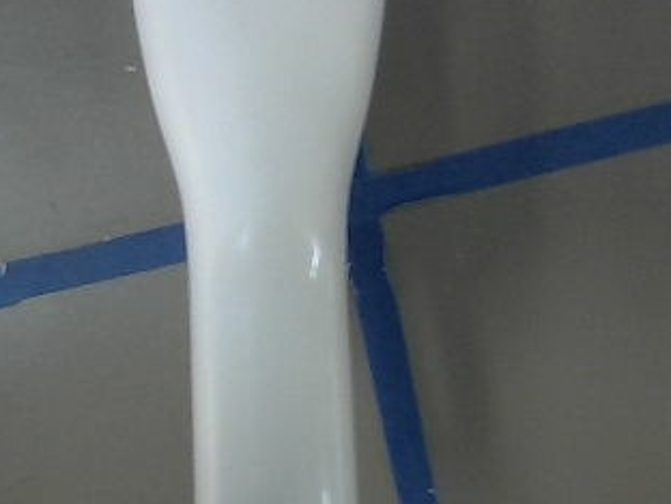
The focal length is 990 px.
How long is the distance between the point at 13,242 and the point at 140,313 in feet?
0.117

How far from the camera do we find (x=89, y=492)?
254 mm

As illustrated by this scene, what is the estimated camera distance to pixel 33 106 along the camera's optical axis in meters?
0.225

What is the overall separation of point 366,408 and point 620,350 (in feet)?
0.213

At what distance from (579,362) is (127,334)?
0.374ft

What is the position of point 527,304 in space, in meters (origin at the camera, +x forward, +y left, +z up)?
(0.255, -0.047, -0.013)

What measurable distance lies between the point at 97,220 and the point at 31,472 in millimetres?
71

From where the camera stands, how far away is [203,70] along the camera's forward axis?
0.445 ft

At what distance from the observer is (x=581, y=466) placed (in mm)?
267

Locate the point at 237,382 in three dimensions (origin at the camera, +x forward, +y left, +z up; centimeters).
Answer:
(13.5, 1.3, -1.8)

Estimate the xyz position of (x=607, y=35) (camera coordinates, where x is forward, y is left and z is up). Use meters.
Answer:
(0.240, -0.062, 0.050)

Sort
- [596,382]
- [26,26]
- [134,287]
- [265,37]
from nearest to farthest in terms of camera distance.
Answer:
[265,37] → [26,26] → [134,287] → [596,382]

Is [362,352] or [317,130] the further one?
[362,352]

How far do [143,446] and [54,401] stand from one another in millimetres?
26

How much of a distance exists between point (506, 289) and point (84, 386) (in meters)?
0.109

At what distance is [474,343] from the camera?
25.7cm

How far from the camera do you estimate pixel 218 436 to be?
0.135 metres

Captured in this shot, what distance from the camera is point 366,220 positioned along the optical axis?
9.60 inches

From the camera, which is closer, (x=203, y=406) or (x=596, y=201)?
(x=203, y=406)

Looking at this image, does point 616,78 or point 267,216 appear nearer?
point 267,216

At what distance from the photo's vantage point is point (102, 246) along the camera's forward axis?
237 mm

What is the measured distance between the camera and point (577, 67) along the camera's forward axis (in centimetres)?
24.1

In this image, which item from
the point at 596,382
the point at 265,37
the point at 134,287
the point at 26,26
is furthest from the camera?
the point at 596,382
